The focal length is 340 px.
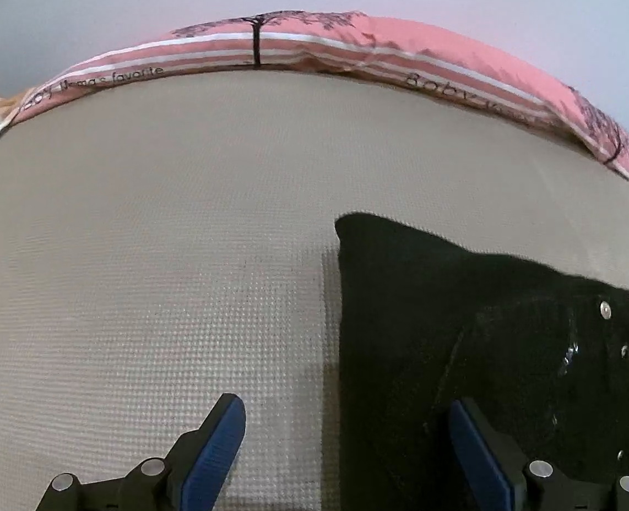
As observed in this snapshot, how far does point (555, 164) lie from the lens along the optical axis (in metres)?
0.353

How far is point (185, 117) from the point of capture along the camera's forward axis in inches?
12.03

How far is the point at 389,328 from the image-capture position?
0.458 ft

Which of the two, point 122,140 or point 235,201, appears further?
point 122,140

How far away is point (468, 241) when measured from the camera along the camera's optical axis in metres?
0.233

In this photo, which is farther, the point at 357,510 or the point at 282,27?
the point at 282,27

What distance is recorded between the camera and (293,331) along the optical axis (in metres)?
0.176

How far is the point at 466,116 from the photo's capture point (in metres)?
0.378

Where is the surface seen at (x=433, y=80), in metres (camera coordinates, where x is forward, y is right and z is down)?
(0.371, 0.142, -0.228)

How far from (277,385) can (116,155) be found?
254 millimetres

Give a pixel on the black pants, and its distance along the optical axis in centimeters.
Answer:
(504, 377), 11.8 centimeters

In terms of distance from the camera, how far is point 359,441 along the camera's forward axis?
0.376 ft

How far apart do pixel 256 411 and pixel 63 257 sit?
176 mm

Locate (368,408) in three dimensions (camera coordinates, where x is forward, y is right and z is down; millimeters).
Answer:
(121, 21, 59)

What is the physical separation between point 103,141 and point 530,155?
48.1 cm

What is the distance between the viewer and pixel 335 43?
34.2 centimetres

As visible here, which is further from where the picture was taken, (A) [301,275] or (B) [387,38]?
(B) [387,38]

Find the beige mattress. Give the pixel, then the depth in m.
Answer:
(124,278), 0.186 m

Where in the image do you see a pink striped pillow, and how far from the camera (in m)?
[344,49], 0.348 m

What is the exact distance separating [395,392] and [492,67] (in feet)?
1.389
